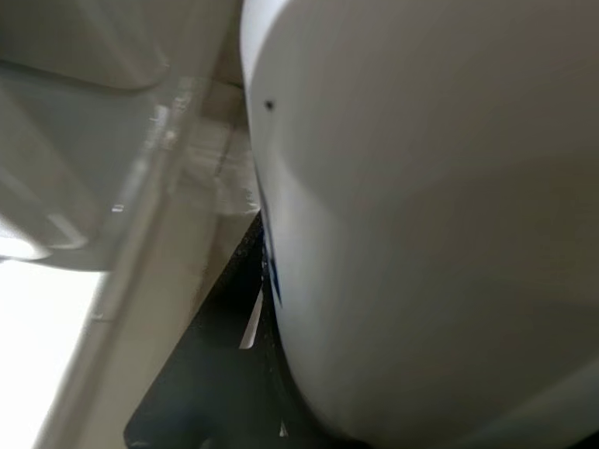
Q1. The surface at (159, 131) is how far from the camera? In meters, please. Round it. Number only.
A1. 0.26

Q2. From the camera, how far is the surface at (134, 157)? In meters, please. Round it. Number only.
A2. 0.26

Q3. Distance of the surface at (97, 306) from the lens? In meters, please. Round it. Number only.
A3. 0.26

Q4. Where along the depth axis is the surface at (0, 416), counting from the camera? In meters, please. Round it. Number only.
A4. 0.25

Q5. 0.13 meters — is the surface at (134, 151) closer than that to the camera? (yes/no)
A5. no

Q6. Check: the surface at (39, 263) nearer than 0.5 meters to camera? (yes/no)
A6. yes

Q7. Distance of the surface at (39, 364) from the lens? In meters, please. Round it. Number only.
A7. 0.25

